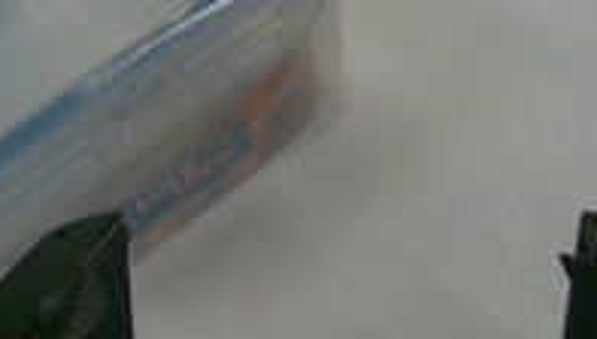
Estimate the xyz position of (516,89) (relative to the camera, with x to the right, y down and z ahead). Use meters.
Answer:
(0.062, -0.022, 0.188)

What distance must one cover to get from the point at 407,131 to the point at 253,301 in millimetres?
64

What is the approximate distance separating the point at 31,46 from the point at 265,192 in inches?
3.87

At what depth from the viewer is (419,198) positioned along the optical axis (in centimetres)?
17.6

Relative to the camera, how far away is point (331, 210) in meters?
0.177

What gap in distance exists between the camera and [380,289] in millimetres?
165

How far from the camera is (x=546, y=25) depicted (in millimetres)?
198

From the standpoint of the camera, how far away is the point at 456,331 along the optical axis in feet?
0.515

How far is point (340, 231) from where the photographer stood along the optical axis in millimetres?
174

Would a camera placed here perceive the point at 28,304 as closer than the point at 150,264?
Yes

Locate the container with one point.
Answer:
(1, 22)

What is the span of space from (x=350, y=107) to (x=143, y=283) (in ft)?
0.251

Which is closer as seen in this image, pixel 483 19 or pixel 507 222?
pixel 507 222

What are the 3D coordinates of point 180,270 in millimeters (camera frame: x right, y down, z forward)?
(-31, 27, 174)

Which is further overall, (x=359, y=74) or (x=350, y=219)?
(x=359, y=74)

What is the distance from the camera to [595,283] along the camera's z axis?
0.296 ft

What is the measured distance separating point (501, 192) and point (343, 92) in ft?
0.178

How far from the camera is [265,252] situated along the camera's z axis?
0.174 m
